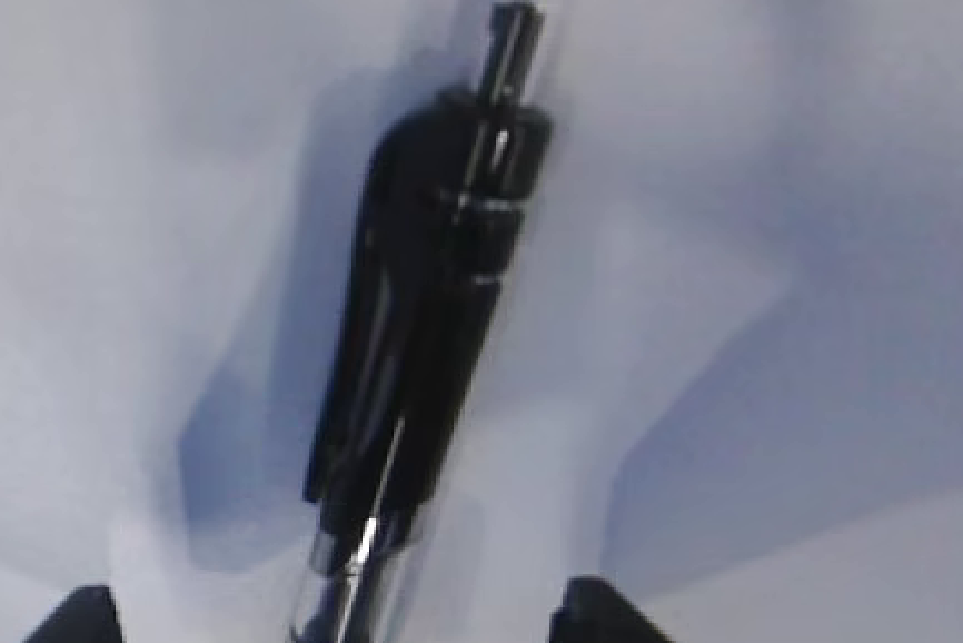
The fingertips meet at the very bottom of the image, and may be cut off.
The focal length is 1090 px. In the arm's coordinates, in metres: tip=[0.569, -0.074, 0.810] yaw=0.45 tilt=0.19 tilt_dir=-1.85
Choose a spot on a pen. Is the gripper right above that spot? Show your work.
Pen: at (392, 472)
Spot straight below the gripper: (330, 586)
Offset right in the picture ≈ 0.006 m
Offset up in the picture ≈ 0.016 m
Picture right, in the arm's axes = (cos(yaw), sin(yaw)) = (cos(0.45), sin(0.45)) = (0.900, 0.435)
Picture up, in the arm's axes = (-sin(yaw), cos(yaw)) = (-0.435, 0.900)
Move = offset right · picture right + offset up · picture up = 0.006 · (0.900, 0.435) + 0.016 · (-0.435, 0.900) = (-0.002, 0.017) m
Goal = tip + move = (0.569, -0.074) + (-0.002, 0.017) = (0.567, -0.057) m
Distance to move = √((-0.002)² + 0.017²) = 0.017 m
Lined up (within 0.02 m)? 0.017 < 0.02, so yes
